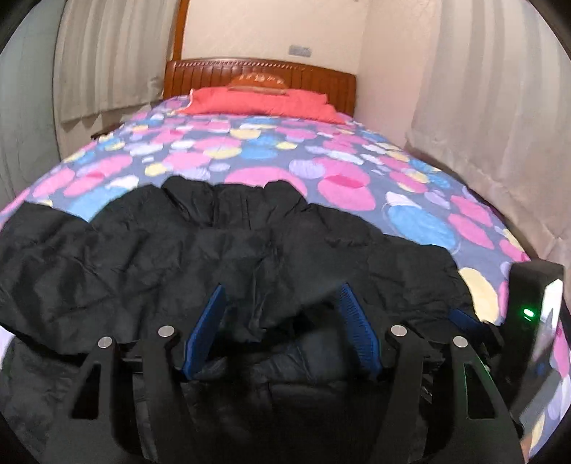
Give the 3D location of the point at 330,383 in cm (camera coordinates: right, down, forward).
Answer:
(3.2, 10.5, 12.7)

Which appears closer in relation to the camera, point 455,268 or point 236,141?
point 455,268

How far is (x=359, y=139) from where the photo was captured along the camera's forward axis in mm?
868

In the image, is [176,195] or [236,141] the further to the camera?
[236,141]

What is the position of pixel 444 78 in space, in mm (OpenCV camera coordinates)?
(606, -583, 534)

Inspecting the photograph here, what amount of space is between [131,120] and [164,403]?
1.31 m

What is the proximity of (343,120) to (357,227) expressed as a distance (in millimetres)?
1113

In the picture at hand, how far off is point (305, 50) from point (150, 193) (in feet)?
5.50

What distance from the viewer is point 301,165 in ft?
1.58

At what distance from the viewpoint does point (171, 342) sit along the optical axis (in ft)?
0.22

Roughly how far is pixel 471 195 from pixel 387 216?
0.46 m

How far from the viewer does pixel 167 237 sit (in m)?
0.21

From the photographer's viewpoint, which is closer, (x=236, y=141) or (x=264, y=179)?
(x=264, y=179)

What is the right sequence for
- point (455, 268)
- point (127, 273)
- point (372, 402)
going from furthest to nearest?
point (455, 268), point (127, 273), point (372, 402)

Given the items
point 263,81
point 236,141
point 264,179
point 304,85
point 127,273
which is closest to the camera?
point 127,273

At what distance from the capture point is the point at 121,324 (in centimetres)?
12.9

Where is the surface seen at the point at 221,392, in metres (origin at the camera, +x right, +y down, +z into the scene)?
(-0.041, 0.104, 0.114)

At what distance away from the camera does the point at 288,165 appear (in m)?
0.47

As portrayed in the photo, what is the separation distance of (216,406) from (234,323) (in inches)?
2.58

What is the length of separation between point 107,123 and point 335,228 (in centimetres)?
211.4

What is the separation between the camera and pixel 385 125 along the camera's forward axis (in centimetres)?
109.8

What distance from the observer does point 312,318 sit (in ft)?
0.54

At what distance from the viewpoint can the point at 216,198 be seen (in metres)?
0.28
